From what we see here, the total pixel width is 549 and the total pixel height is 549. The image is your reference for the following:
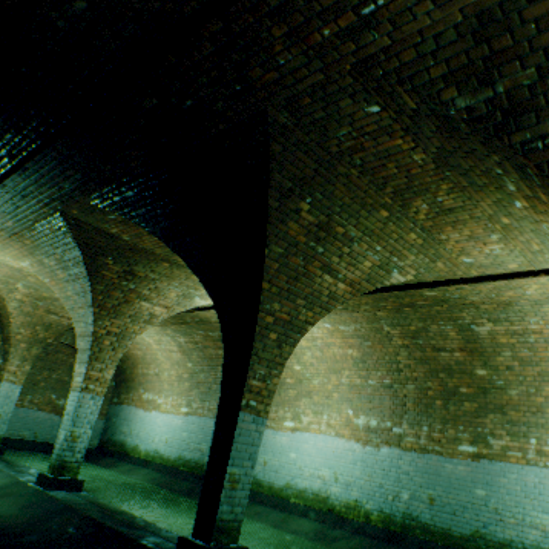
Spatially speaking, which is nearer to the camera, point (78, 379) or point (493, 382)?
point (493, 382)

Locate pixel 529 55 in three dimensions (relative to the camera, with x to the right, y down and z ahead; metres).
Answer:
(1.68, -1.42, 3.16)

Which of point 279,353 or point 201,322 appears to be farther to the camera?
point 201,322

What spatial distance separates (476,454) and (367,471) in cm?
259

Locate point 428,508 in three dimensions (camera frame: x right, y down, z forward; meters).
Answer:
(2.99, 4.54, 8.78)

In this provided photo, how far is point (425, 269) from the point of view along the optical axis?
6777mm

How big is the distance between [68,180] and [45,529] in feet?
16.3

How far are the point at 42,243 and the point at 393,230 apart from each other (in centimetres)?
673

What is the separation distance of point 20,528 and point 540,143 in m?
8.35

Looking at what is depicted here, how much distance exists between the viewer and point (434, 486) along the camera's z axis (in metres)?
8.85

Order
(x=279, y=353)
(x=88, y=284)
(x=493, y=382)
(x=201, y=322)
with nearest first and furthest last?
(x=279, y=353), (x=493, y=382), (x=88, y=284), (x=201, y=322)

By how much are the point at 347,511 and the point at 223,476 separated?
5.44m

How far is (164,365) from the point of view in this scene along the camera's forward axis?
17334 mm

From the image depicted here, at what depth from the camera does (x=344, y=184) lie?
5.40 metres

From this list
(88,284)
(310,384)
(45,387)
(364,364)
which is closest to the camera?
(88,284)

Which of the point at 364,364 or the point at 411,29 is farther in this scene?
the point at 364,364

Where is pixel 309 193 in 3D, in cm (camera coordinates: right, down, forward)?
(42, -86, 552)

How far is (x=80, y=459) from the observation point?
32.0 feet

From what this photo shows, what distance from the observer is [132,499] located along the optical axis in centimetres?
1270

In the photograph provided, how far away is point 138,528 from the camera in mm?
7162

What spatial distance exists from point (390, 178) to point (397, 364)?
229 inches

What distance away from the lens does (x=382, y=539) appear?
9.14 m

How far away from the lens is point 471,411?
8.77 m
